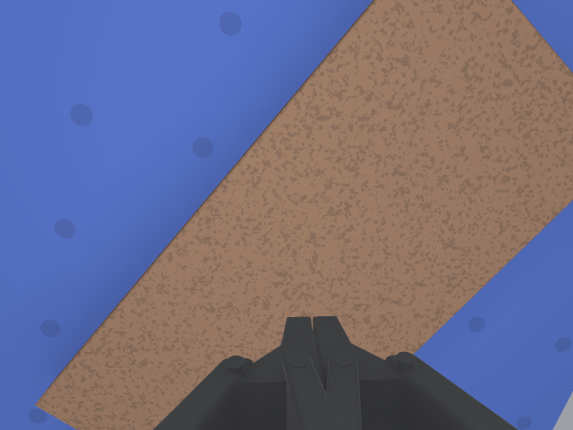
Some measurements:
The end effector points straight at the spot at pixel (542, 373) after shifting 5in to the right and 3in down.
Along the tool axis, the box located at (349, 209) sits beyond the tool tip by 2in.
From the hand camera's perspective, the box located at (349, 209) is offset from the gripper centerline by 1in up.
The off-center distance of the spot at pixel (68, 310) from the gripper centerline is 4in to the left.
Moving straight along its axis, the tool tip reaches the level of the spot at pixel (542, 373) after 3in.
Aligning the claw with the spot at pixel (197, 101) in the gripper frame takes 2in to the left and 3in up.
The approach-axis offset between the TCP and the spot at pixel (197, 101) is 3in.
